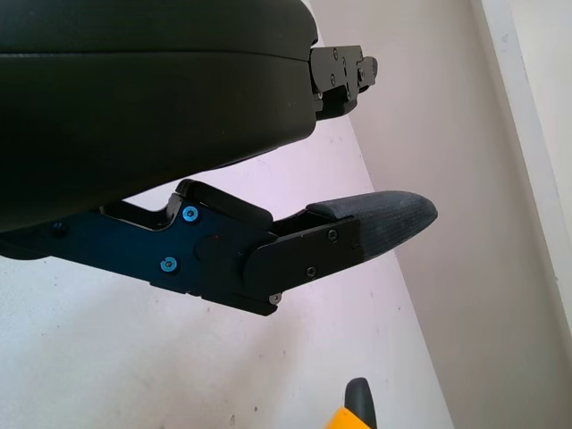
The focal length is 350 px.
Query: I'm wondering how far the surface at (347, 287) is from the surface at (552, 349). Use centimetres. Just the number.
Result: 51.5
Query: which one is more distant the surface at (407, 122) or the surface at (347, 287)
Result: surface at (407, 122)
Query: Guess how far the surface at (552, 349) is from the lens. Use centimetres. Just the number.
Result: 67.9
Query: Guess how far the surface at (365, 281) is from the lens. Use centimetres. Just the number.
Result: 53.1
